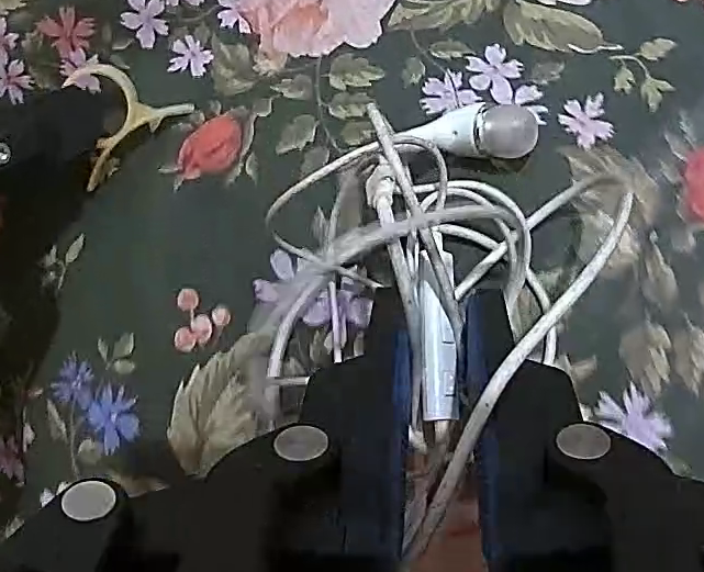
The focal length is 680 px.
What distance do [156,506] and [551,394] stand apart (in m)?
0.054

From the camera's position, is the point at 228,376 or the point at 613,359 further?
the point at 228,376

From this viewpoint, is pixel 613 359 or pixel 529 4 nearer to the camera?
pixel 613 359

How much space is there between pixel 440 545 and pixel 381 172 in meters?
0.078

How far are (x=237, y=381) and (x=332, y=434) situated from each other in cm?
7.2

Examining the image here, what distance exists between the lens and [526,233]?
132 millimetres

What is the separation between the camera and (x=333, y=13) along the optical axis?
0.559 ft

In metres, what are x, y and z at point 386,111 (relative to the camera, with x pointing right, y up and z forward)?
(0.008, 0.041, 0.157)

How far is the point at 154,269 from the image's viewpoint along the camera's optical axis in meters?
0.167

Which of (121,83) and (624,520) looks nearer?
(624,520)

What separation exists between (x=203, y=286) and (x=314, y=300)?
0.029m

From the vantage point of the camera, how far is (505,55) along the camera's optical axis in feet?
0.496

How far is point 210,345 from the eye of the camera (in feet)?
0.516

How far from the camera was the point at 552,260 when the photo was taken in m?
0.136

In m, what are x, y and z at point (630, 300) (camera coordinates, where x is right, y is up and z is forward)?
(0.055, -0.004, 0.128)

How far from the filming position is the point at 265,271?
0.157 m

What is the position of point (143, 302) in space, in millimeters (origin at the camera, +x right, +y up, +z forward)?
(-52, -6, 165)

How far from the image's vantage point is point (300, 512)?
7.6 cm

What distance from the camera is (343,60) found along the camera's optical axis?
16.5 centimetres

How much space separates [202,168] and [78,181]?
4.3cm

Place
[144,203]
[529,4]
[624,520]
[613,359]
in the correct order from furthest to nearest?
[144,203]
[529,4]
[613,359]
[624,520]

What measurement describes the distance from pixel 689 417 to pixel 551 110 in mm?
74

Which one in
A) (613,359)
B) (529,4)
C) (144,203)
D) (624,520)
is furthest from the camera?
(144,203)
